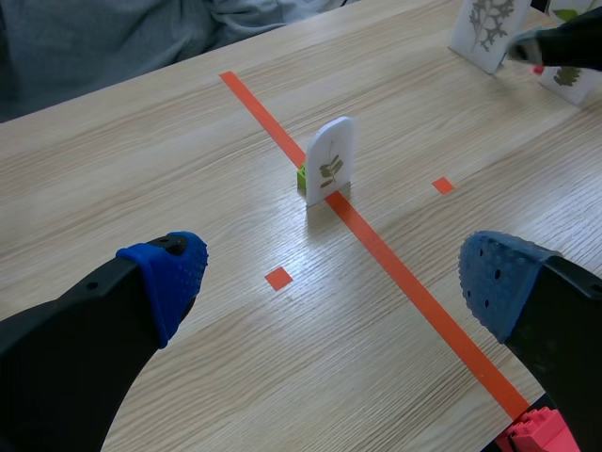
**So how far is the spot at <498, 395> from the spot at <261, 273> in inches?**
The real-world distance between the spot at <498, 395> and the spot at <261, 273> is approximately 9.0 inches.

**Is the spot at <261, 273> nearer the camera than the spot at <373, 415>, or is it the reverse?**
Weighing the spot at <261, 273> against the spot at <373, 415> for camera distance, the nearer is the spot at <373, 415>.

**distance camera the spot at <498, 395>
Report lengths in inches.**
The scene depth at the spot at <498, 395> is 11.8 inches.

